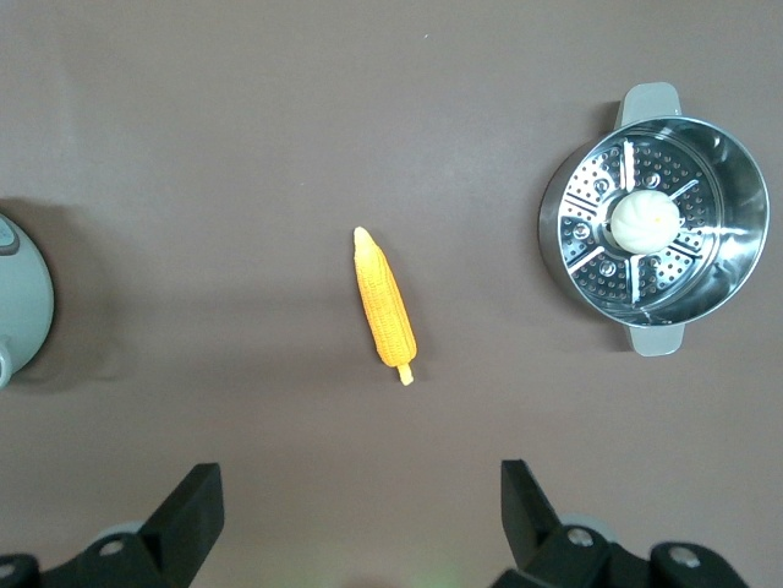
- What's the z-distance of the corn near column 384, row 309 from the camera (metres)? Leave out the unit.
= 0.577
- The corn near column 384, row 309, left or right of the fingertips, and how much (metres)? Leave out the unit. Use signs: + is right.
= 0.003
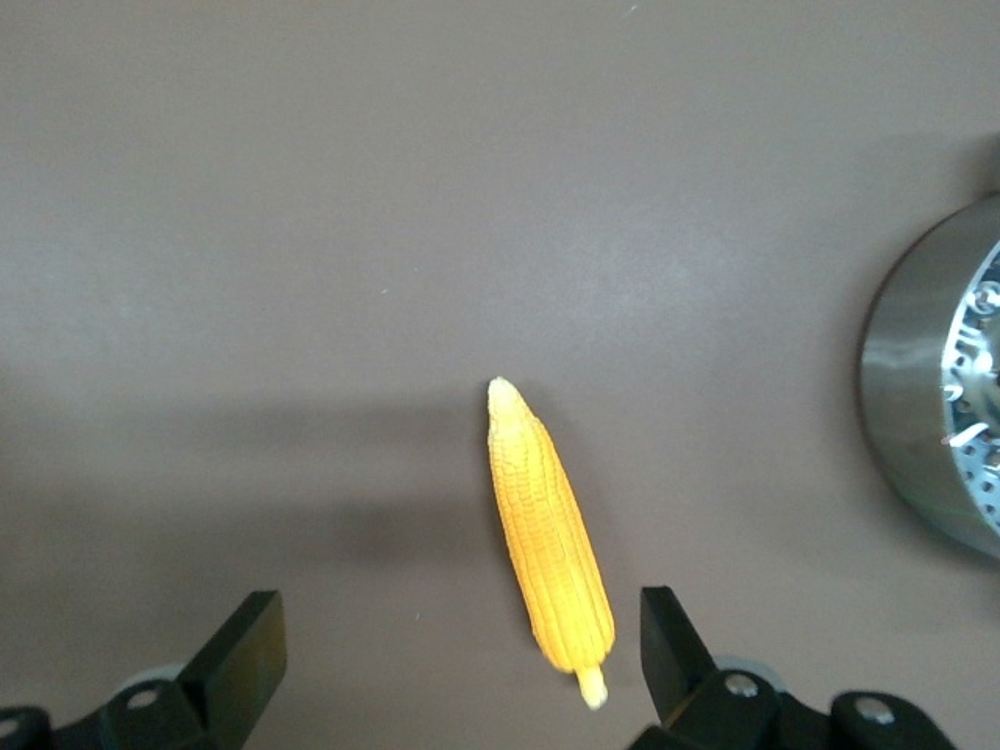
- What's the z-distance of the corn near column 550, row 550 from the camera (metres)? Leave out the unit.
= 0.335
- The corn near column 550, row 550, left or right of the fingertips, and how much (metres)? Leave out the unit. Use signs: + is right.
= 0.038
